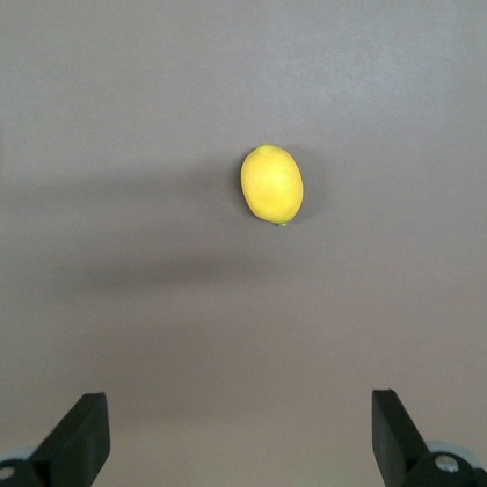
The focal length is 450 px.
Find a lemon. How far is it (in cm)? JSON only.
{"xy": [271, 174], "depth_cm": 44.3}
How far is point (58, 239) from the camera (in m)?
0.53
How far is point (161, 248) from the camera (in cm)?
52.7
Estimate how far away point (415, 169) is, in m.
0.50
